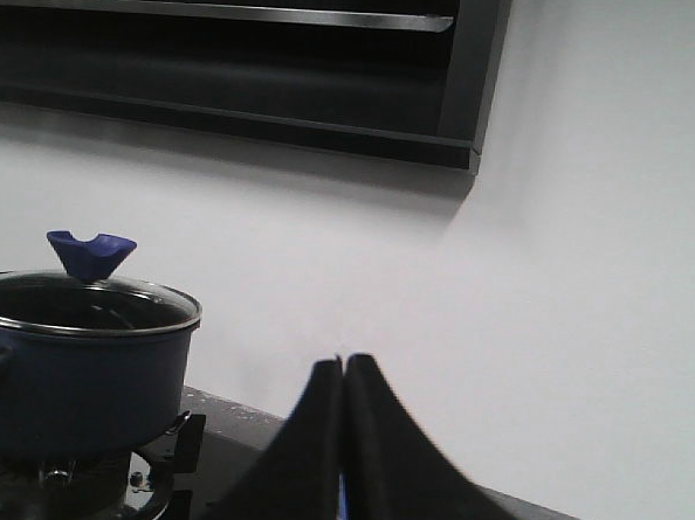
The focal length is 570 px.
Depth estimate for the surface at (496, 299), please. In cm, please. Somewhere near 57.7 cm.
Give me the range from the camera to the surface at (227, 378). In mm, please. Approximately 694 mm.
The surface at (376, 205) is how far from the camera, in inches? The camera is 24.2 in from the surface at (376, 205).
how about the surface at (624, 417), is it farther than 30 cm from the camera Yep
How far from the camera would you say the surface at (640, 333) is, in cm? That's 53.6 cm.
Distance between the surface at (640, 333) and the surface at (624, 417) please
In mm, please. Around 81 mm.
